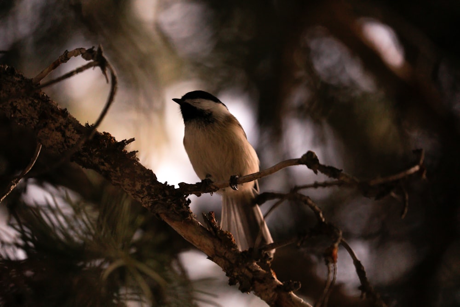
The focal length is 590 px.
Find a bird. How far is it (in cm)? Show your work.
Location: (225, 163)
Edge pixels: (194, 91), (269, 257)
Size in pixels = √((269 − 194)² + (257 − 91)²) = 182 px
Physical size ≈ 12.3 cm
Distance = focal length × physical size ÷ size in pixels = 590 × 12.3 ÷ 182 = 39.9 cm
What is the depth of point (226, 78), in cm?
41.7
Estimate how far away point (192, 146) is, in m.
0.391
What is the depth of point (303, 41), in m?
0.424
